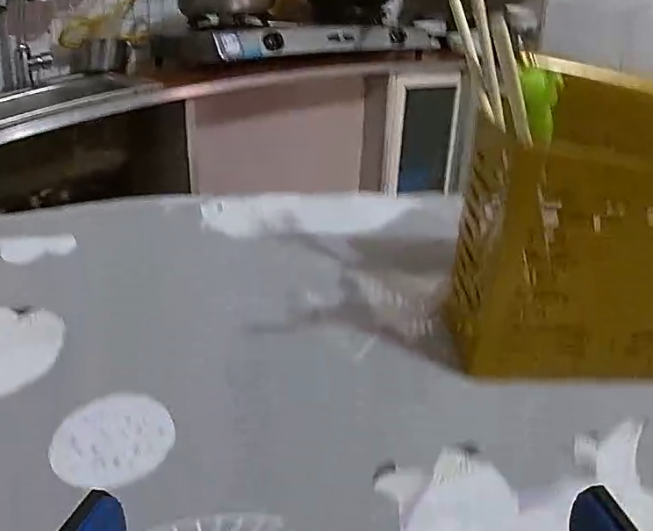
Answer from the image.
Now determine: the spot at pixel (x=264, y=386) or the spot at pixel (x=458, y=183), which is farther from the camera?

The spot at pixel (x=458, y=183).

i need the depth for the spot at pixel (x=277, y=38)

1.169 m.

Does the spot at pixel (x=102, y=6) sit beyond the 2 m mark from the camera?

No.

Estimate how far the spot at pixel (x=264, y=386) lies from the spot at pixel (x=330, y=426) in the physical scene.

0.041 m.

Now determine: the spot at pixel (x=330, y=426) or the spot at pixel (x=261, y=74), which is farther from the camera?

The spot at pixel (x=261, y=74).

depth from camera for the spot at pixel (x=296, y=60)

1.220 m.

